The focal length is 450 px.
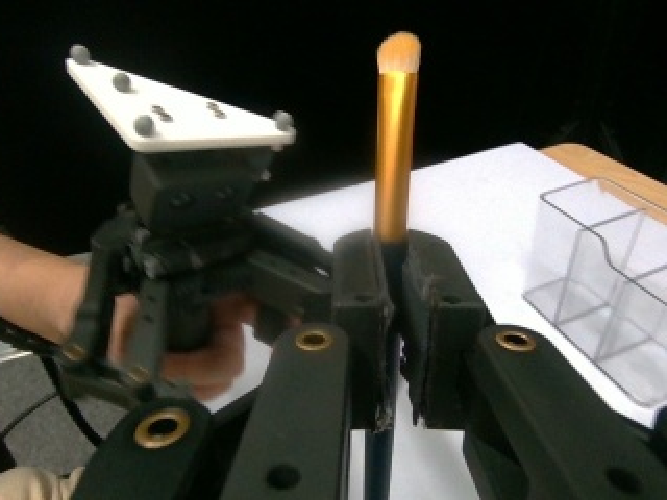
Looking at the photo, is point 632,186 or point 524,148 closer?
point 632,186

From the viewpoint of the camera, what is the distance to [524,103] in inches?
57.26

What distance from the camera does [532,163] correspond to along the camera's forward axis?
0.576 metres

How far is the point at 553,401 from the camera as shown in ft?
0.186

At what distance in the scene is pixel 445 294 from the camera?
0.075m

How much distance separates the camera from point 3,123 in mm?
995

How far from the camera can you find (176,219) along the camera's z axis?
0.630 ft

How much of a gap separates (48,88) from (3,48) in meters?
0.100

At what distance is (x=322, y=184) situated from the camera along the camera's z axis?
137.4 cm

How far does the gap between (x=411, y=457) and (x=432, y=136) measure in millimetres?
1253

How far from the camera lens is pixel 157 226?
0.189m

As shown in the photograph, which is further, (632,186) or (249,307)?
(632,186)

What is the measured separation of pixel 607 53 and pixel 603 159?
98.4 centimetres

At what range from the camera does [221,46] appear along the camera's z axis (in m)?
1.071

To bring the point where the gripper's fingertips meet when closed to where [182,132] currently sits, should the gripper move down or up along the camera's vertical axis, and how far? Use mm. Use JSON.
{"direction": "up", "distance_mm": 50}

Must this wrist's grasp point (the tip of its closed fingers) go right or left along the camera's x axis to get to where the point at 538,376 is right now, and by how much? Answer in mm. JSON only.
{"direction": "right", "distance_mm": 17}

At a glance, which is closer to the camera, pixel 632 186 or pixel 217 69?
pixel 632 186

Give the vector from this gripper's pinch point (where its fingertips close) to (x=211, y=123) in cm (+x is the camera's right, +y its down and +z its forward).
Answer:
(-5.8, -5.5, 6.3)

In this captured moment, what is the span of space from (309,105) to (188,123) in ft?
3.656

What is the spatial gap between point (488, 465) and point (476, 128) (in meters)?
1.510

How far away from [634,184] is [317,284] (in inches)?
20.58

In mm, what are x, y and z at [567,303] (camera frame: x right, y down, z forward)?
(176, 40, 335)

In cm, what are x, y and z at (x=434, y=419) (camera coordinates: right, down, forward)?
(1.8, 3.0, 7.9)

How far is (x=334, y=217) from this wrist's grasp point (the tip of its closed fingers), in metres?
0.411

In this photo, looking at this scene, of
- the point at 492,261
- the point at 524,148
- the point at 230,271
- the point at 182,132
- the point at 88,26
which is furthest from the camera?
the point at 88,26

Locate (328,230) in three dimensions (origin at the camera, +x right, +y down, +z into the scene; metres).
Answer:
(-0.005, -0.022, 0.502)

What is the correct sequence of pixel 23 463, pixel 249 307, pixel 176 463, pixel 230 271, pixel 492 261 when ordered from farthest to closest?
1. pixel 23 463
2. pixel 492 261
3. pixel 249 307
4. pixel 230 271
5. pixel 176 463
